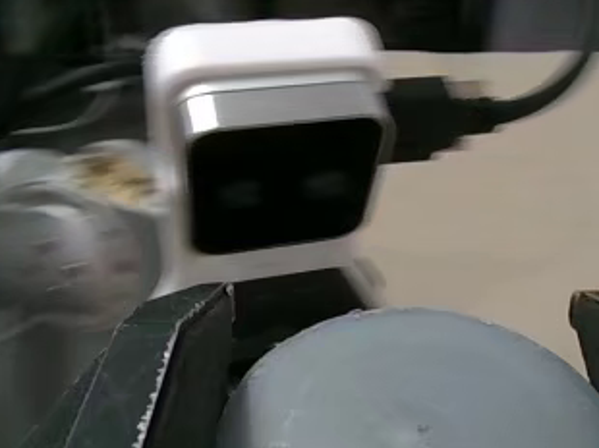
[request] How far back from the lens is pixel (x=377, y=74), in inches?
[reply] Around 6.0 in.
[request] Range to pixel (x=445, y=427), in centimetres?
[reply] Around 8.1 cm.
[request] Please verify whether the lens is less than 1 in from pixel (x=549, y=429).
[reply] No.
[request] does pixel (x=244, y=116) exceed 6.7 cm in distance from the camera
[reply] Yes.
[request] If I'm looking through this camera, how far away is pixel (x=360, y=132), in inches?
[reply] Around 6.0 in.
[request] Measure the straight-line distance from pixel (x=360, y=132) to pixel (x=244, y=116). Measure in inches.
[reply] Around 0.9 in.
